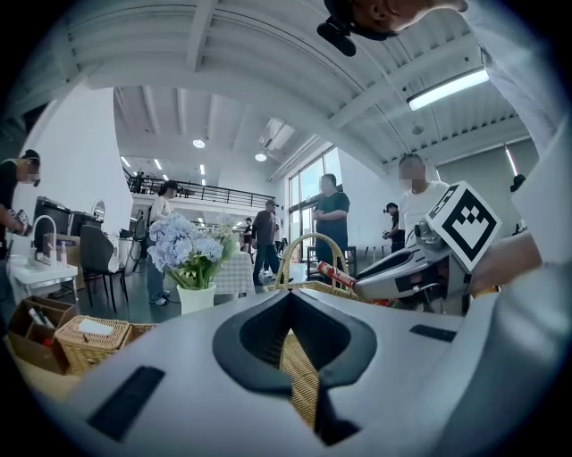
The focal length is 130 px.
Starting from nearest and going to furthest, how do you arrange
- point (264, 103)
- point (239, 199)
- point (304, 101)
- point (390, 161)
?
point (264, 103), point (304, 101), point (390, 161), point (239, 199)

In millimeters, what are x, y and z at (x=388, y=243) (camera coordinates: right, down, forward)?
(2193, 379, 2550)

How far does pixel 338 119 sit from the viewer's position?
152.6cm

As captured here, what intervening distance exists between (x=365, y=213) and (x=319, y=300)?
3.561 metres

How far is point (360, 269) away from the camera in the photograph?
2.862 m

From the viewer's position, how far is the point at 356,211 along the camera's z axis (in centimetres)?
329.4

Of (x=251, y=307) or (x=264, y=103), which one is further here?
(x=264, y=103)

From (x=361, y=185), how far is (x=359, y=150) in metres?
1.347

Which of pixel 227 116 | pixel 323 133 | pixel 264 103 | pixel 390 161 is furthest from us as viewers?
pixel 227 116

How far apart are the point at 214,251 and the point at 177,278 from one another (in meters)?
0.082

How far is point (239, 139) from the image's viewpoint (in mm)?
4174

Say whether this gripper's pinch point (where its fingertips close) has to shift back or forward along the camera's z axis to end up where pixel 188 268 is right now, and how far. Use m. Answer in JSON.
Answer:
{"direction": "forward", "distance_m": 0.068}

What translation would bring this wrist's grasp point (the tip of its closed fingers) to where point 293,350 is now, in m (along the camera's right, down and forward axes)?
(0.007, 0.294, 0.186)

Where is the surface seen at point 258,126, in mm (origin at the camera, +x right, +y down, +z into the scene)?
(-932, -3159, 3634)

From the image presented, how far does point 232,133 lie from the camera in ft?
12.640

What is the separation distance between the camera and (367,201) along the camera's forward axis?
9.991ft

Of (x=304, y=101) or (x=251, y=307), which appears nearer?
(x=251, y=307)

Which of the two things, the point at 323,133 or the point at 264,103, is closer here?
the point at 264,103

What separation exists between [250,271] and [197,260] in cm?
161.9

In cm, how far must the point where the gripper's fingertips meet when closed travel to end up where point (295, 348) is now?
35.1

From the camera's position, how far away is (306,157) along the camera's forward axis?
4678 millimetres

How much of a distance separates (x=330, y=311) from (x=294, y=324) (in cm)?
4.4

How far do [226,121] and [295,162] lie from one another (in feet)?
9.344

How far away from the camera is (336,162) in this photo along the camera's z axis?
4.032 m

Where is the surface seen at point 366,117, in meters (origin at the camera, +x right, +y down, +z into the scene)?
(1.185, -1.645, 1.529)

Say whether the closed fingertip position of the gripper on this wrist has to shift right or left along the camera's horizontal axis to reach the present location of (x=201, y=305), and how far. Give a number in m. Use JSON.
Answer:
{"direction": "left", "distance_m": 0.169}

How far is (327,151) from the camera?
4278 mm
